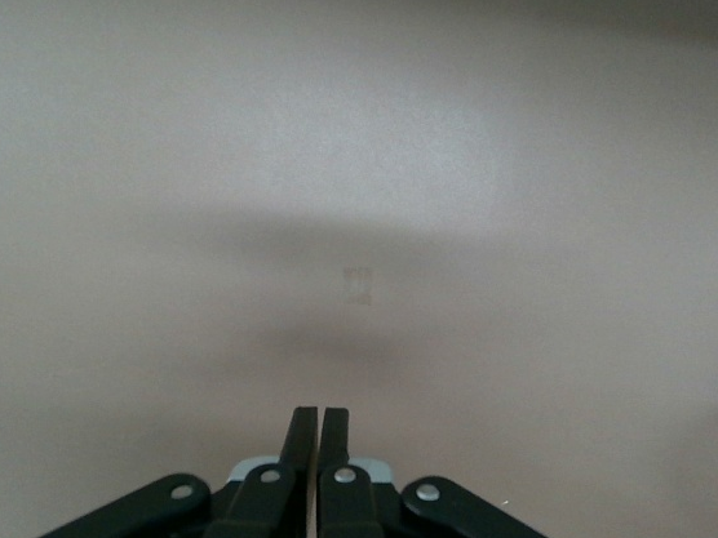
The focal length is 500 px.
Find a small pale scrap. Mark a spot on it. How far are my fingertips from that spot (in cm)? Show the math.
Where the fingertips would meet: pixel (320, 437), depth ≈ 16.4 cm
Small pale scrap: pixel (357, 278), depth ≈ 38.9 cm
Ahead = object depth − fingertip depth = 38.9 − 16.4 = 22.5 cm
Right of the fingertips ≈ 1.5 cm
Down from the fingertips ≈ -3.9 cm
Distance = √(ahead² + right² + down²) = √(22.5² + 1.5² + (-3.9)²) = 22.9 cm
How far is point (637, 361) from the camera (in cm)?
39.4
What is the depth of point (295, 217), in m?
0.38
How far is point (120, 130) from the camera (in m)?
0.38
